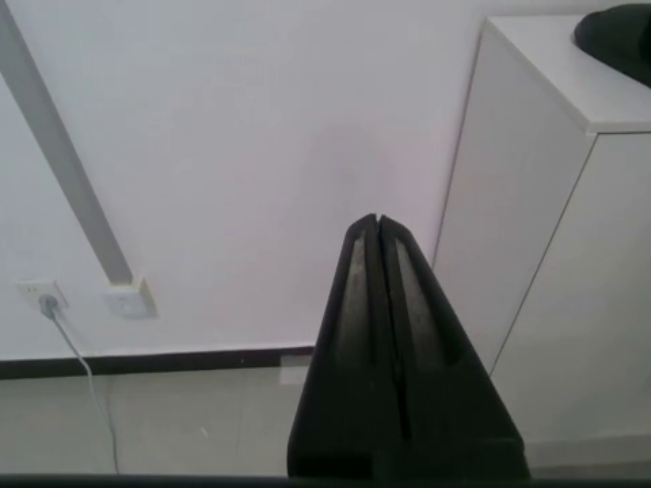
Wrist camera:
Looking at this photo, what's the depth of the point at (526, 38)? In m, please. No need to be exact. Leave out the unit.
0.44
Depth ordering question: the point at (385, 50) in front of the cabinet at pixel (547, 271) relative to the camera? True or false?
False.
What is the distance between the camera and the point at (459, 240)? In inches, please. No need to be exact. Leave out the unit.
25
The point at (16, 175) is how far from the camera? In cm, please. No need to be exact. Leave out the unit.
62
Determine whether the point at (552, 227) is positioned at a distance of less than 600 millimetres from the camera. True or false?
True.
